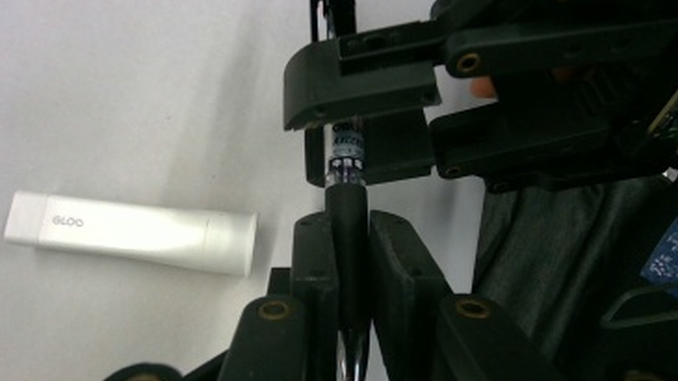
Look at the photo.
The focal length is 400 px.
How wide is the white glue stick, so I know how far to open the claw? 0.8 in
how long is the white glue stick 3.5 in
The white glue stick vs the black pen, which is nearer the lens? the black pen
